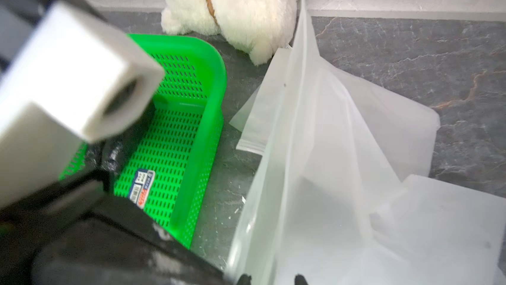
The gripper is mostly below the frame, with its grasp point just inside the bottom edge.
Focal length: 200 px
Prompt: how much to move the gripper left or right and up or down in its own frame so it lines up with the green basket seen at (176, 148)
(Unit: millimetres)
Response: left 153 / down 23

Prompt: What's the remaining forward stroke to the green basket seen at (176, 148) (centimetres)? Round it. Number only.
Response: 23

